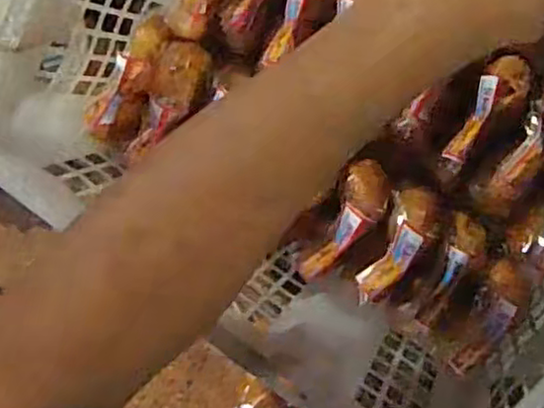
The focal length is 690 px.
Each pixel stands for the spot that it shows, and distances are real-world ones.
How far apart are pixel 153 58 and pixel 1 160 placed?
0.349 feet

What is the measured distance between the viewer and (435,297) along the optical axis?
0.39 meters

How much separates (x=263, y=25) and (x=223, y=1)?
2.7cm

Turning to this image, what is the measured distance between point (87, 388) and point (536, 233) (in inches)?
9.86

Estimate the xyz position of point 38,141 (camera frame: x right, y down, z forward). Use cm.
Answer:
(-13.7, -3.7, 42.4)

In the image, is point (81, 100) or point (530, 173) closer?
point (530, 173)

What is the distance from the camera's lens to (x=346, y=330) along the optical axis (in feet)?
1.29

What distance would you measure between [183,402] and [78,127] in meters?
0.34

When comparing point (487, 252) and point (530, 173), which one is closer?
point (530, 173)

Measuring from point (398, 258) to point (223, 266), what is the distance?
0.14m

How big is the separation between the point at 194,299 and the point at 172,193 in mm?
48

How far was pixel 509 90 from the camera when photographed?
37.9 centimetres

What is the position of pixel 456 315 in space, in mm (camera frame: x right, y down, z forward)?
(115, 69, 417)

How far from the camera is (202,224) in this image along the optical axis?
0.27m

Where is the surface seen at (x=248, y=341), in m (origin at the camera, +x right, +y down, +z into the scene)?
(-0.012, 0.073, 0.368)

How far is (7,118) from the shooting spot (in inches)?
15.94

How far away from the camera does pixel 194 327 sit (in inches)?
11.65

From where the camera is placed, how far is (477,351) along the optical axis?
1.293 feet

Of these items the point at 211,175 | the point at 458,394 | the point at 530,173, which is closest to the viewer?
the point at 211,175

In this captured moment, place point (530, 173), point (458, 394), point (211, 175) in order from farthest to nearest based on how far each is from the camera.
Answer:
point (458, 394)
point (530, 173)
point (211, 175)

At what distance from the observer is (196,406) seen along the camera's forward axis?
26.58 inches

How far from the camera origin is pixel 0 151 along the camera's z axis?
16.03 inches
